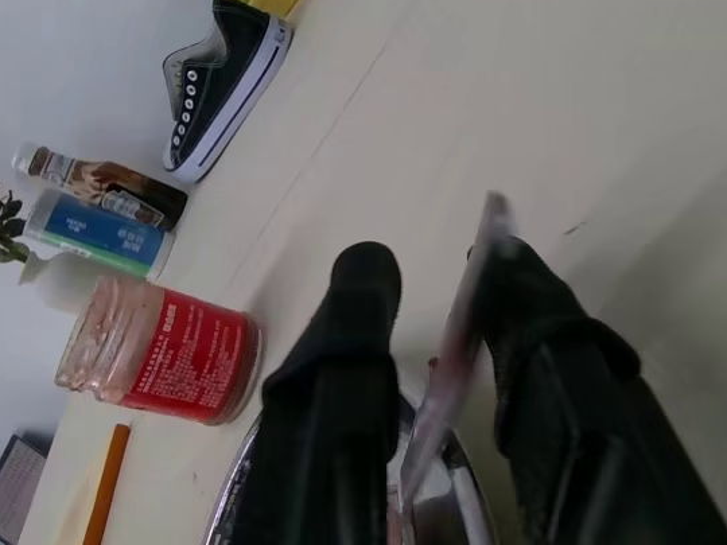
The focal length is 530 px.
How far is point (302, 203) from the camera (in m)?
0.305
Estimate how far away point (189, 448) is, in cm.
31.0
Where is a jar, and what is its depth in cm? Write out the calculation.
Position in the image: (154, 349)
Edges: (145, 410), (181, 294)
Size in pixels = sqrt((181 - 145)**2 + (410 - 294)**2) = 121 px
True size ~ 5.7 cm
Distance from the camera = focal length * true size / size in pixels = 530 * 5.7 / 121 = 25.0 cm
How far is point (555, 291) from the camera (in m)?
0.077
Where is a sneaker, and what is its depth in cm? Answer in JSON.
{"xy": [217, 77], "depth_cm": 54.2}
